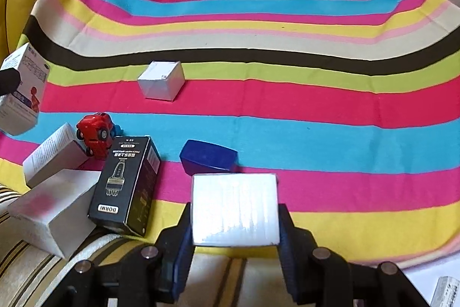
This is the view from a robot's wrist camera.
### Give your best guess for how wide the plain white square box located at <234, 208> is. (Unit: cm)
3.7

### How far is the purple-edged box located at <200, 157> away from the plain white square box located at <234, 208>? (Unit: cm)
10.4

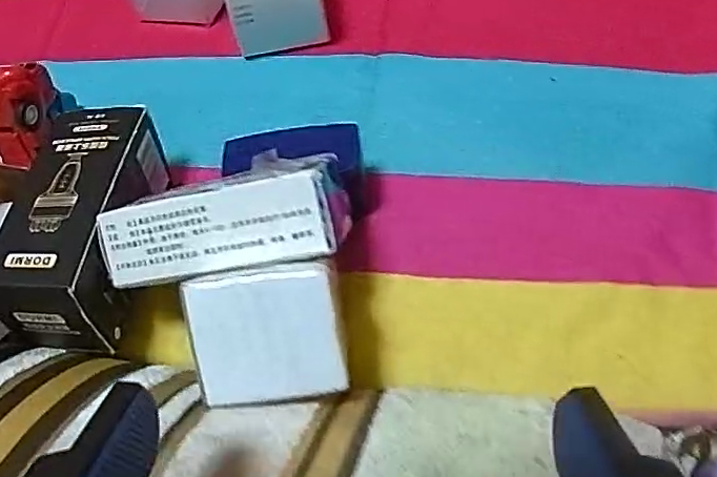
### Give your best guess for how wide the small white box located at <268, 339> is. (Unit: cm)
4.0

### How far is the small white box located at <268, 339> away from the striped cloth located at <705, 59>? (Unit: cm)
23.1

